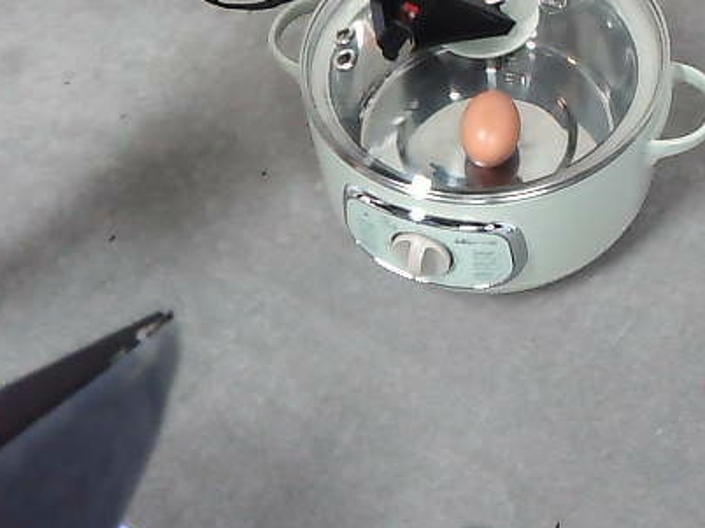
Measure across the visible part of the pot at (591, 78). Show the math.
True size ~ 24.0 cm
Endpoints: (327, 183), (666, 36)
Apparent size = sqrt((666 - 327)**2 + (183 - 36)**2) = 369 px
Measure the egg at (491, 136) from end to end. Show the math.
True size ~ 5.5 cm
Endpoints: (491, 90), (491, 167)
Apparent size = 167 - 90 = 77 px
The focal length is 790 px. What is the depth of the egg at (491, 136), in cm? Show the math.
Distance from the camera = focal length * true size / apparent size = 790 * 5.5 / 77 = 56.4 cm
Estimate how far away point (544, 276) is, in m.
0.525
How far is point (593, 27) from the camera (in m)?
0.565
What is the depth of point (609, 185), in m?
0.483
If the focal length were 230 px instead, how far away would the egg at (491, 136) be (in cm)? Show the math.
Distance from the camera = focal length * true size / apparent size = 230 * 5.5 / 77 = 16.4 cm
